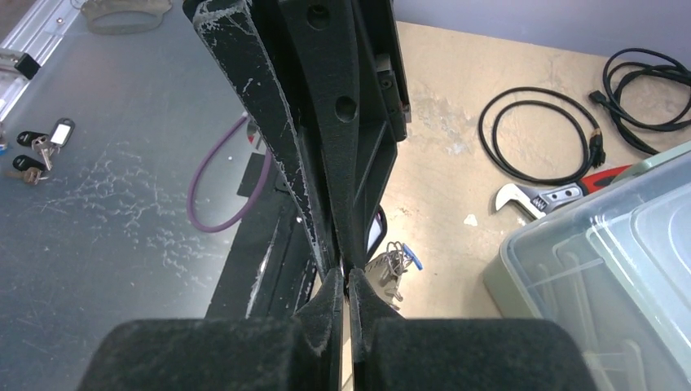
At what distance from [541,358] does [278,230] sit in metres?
0.44

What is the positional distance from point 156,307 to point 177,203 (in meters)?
0.13

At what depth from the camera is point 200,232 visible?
45.2 cm

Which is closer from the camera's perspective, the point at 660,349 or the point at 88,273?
the point at 660,349

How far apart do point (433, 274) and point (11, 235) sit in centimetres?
54.0

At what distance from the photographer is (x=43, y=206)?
1.519ft

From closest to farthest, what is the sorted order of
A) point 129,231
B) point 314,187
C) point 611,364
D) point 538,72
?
point 314,187, point 611,364, point 129,231, point 538,72

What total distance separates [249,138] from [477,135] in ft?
1.08

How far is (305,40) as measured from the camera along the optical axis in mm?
115

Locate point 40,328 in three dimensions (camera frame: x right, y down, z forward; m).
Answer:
(-0.361, 0.149, 0.405)

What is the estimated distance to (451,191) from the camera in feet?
1.58

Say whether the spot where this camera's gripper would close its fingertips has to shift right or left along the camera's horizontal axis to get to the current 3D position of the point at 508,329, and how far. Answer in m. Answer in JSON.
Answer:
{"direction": "right", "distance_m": 0.017}

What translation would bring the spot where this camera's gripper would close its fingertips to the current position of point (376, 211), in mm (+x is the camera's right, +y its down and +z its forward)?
(14, -20, 33)

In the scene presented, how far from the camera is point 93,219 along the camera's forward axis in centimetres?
45.6

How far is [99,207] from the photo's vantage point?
1.519 feet

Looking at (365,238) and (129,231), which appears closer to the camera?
(365,238)

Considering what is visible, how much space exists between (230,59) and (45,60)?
25.63 inches

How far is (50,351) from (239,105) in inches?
15.00

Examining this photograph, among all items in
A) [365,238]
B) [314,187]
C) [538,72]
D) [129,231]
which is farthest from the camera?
[538,72]

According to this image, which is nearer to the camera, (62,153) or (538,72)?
(62,153)

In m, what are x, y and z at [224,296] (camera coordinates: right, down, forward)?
(-0.152, 0.115, 0.420)

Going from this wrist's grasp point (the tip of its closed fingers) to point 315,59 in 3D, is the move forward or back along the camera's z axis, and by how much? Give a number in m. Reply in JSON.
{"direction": "back", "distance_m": 0.029}

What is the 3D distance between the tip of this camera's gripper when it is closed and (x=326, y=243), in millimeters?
13

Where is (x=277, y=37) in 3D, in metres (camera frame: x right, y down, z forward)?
(-0.026, -0.058, 0.124)

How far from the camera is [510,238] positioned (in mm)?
340

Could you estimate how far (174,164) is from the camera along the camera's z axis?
48.9cm

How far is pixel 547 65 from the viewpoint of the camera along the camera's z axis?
57.0 cm
